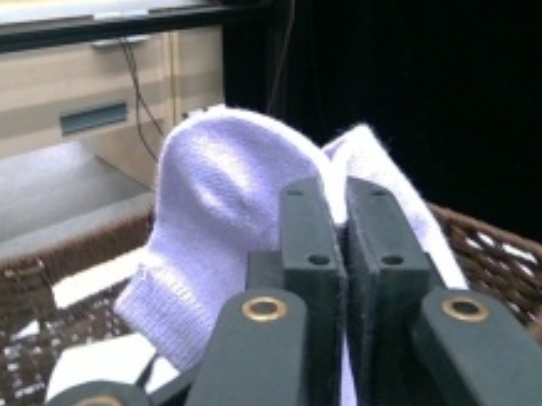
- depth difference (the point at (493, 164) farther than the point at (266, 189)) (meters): 1.23
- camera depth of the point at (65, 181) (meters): 2.07
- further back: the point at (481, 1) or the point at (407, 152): point at (407, 152)
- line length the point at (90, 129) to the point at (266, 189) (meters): 1.62
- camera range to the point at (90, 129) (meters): 1.63
